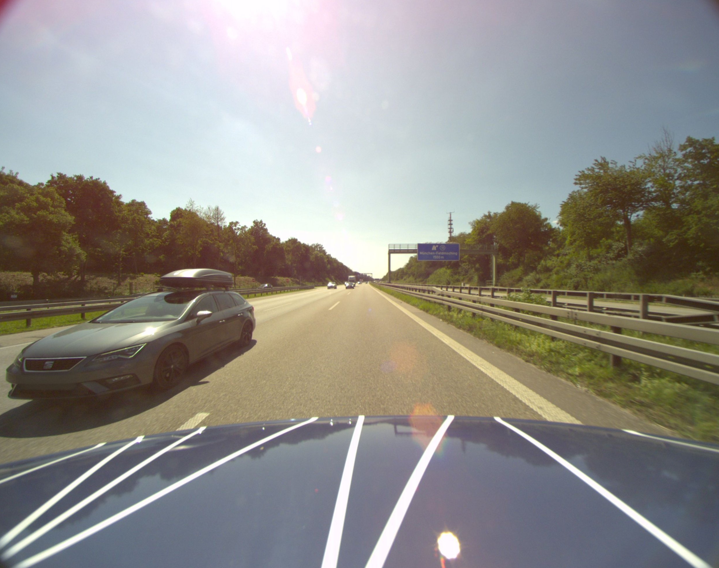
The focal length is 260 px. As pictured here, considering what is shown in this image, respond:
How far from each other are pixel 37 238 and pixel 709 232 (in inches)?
2483

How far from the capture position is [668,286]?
74.3 feet

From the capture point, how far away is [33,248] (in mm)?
29175

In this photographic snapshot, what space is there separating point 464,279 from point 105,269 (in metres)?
82.7

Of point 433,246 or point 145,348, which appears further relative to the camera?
point 433,246

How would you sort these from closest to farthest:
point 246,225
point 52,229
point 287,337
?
point 287,337
point 52,229
point 246,225

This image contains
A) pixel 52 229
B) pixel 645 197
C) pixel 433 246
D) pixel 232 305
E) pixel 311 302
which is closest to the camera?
pixel 232 305

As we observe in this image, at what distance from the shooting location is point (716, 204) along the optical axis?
2019 centimetres

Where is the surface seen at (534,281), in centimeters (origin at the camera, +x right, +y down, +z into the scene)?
(2724, -33, 4081)

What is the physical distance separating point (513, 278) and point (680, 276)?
2544cm

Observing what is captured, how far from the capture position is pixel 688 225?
2249cm

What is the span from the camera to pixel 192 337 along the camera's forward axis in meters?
4.59

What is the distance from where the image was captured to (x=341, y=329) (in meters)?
9.27

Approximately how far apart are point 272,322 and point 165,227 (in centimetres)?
7169

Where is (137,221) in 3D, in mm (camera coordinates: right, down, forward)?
(-34669, -9792, 41630)

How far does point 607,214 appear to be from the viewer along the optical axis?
27.9m

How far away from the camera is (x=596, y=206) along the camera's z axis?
29563 mm

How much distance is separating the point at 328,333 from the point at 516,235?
2013 inches

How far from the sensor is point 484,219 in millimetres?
61233

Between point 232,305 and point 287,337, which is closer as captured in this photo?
point 232,305

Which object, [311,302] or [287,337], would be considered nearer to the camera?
[287,337]

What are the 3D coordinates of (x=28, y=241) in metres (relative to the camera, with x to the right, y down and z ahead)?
(-34.52, -4.45, 27.98)

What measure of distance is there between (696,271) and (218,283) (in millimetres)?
36679
